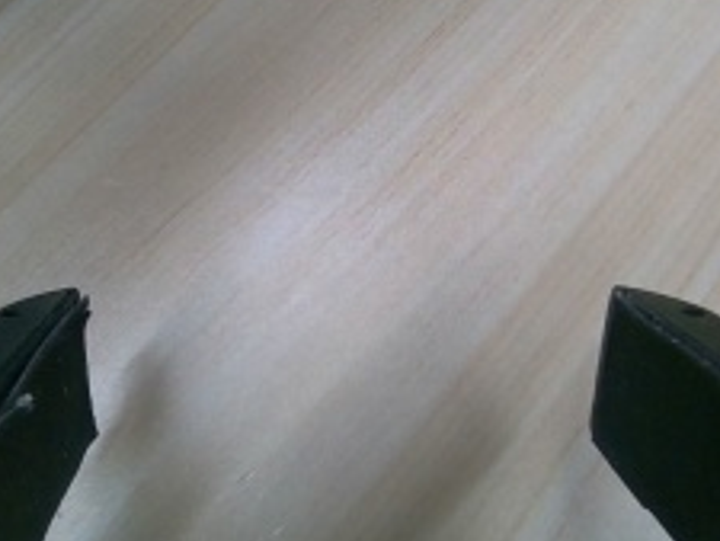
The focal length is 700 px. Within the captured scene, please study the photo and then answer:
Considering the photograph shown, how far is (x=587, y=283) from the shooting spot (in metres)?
0.132

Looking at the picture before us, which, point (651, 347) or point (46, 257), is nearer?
point (651, 347)

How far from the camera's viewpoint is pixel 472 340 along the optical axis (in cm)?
12.7

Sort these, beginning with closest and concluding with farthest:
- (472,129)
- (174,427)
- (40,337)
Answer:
(40,337)
(174,427)
(472,129)

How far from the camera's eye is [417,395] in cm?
12.3

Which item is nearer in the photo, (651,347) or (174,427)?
(651,347)

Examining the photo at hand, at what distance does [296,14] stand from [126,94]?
0.038 metres

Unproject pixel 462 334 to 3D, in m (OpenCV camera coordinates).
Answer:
(0.018, 0.011, 0.127)

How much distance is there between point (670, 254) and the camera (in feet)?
0.445

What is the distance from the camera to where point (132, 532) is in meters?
0.111

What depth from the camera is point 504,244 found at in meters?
0.132

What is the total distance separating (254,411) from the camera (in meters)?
0.119

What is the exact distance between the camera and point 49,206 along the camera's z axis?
0.405ft

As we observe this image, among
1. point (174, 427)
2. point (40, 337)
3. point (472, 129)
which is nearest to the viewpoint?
point (40, 337)

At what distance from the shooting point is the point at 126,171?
5.01 inches

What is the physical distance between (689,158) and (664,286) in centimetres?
2.7

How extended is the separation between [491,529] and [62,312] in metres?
0.078

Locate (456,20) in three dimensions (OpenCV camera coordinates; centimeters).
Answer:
(1.9, -5.0, 14.4)

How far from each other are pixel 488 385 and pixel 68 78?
0.098m

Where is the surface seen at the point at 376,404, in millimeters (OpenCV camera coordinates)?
(3, 23, 121)

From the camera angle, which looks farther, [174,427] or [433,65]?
[433,65]

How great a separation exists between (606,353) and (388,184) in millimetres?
52
